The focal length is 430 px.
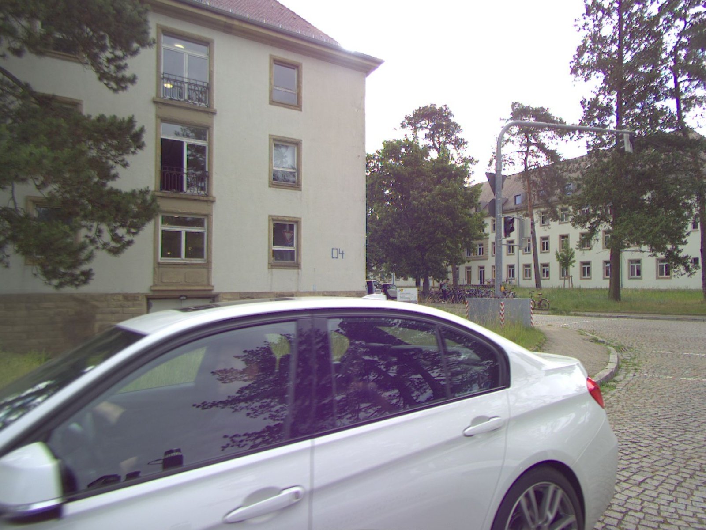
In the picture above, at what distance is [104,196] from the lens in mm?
11593

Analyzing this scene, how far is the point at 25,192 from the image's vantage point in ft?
49.7

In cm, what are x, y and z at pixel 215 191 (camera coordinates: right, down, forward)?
(-564, -292, 1819)

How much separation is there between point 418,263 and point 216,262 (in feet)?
66.0

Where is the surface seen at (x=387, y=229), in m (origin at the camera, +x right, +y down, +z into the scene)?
(2.84, -2.75, 35.18)

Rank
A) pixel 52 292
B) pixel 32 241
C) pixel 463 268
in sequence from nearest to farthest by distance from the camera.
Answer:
pixel 32 241
pixel 52 292
pixel 463 268

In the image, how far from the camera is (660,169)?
25.1 metres

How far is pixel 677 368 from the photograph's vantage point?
7.71 metres

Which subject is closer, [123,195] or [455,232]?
[123,195]

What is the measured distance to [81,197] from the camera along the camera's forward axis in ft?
37.2

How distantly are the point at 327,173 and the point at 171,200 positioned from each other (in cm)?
697

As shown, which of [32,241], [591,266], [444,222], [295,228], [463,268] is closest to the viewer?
[32,241]

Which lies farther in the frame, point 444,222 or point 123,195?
point 444,222

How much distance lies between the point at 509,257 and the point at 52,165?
61.6 metres

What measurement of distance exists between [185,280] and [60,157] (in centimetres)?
878

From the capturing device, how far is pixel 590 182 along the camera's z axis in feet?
78.2

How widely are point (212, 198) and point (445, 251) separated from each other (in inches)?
864

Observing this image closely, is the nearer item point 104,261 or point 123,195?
point 123,195

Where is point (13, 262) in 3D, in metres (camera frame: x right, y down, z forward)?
(-11.33, -0.09, 15.01)

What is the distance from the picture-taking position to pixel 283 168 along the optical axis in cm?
2006

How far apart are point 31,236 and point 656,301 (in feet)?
89.1

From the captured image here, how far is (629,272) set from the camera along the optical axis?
48326 millimetres

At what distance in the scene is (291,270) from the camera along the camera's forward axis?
64.7ft
